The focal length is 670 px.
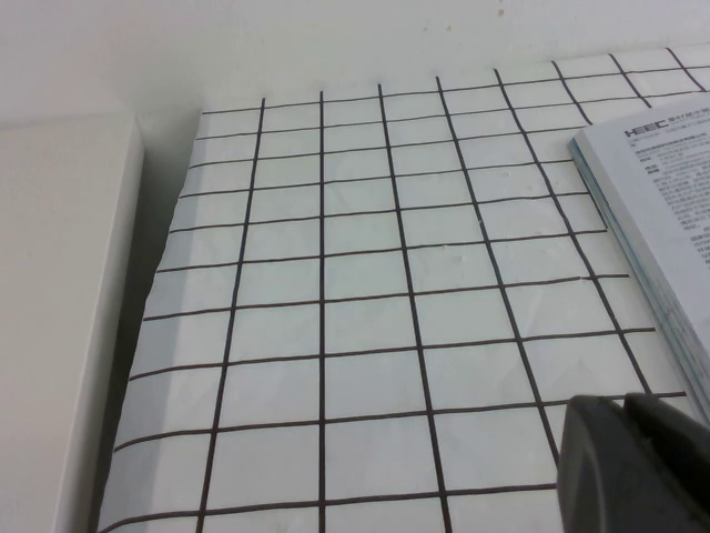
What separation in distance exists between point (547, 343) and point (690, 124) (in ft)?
0.647

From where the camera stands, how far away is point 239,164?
1.607ft

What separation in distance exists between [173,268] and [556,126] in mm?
290

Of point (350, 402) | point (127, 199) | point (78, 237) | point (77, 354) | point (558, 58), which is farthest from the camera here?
point (558, 58)

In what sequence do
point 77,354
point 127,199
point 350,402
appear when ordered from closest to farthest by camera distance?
point 350,402
point 77,354
point 127,199

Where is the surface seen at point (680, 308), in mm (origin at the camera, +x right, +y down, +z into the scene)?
(164, 16, 337)

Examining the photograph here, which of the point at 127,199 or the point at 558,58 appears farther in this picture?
the point at 558,58

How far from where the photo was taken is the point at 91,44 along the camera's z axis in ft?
1.731

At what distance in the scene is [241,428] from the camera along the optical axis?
1.009 feet

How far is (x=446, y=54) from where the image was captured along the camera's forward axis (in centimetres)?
55.9

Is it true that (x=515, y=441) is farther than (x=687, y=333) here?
No

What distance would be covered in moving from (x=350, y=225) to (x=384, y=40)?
8.09 inches

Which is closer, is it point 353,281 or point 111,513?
point 111,513

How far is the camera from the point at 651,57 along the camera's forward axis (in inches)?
21.99

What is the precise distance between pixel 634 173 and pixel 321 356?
0.226 meters

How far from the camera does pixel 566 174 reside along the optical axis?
44.1cm

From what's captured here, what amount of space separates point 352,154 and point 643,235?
0.678 feet

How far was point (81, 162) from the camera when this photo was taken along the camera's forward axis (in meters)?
0.512

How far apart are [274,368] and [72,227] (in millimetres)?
199

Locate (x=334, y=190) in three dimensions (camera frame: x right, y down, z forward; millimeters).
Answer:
(-11, -58, 453)

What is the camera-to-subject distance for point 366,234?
41.2 centimetres

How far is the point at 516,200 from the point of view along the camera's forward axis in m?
0.425

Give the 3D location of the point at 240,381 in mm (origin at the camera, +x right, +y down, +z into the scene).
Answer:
(-54, 52, 329)
